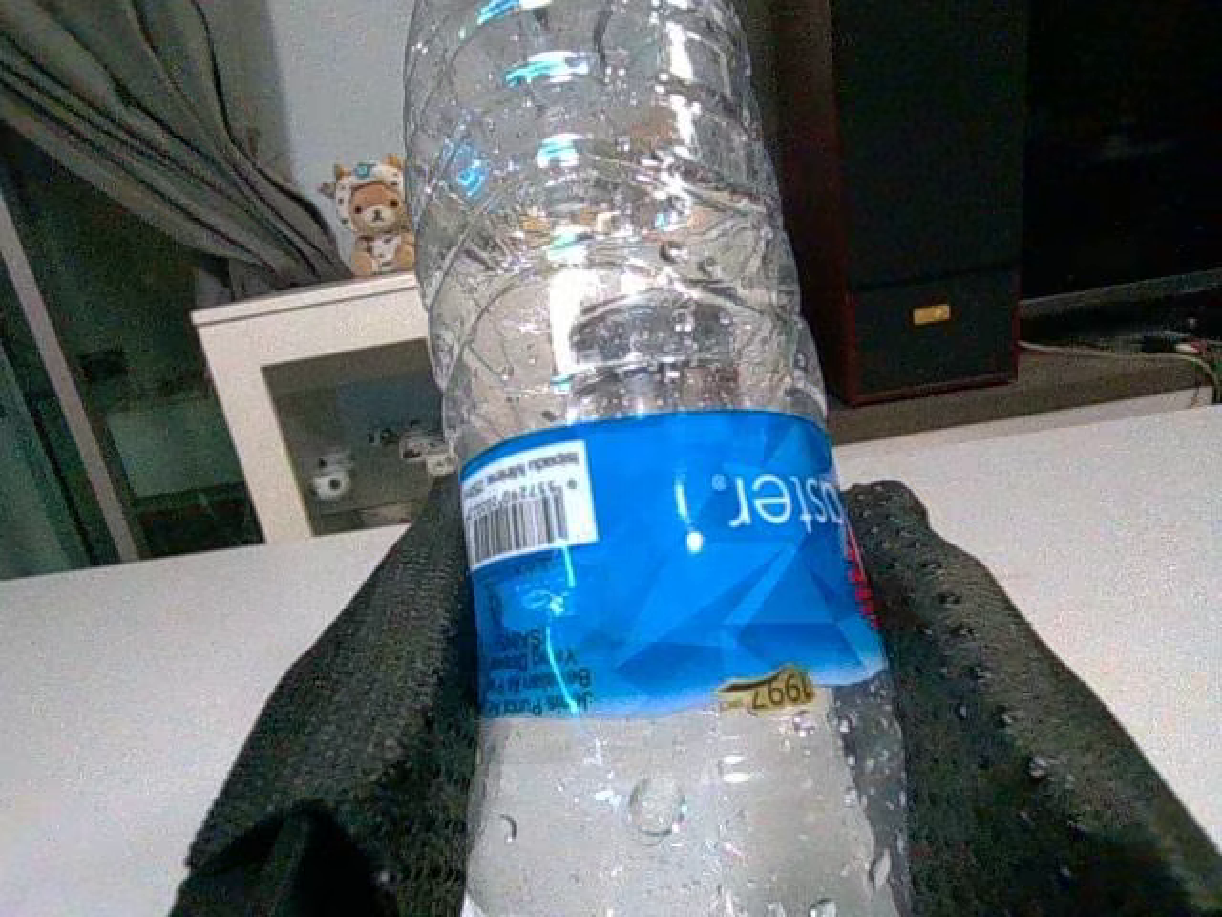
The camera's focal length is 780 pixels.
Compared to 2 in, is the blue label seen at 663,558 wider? No.
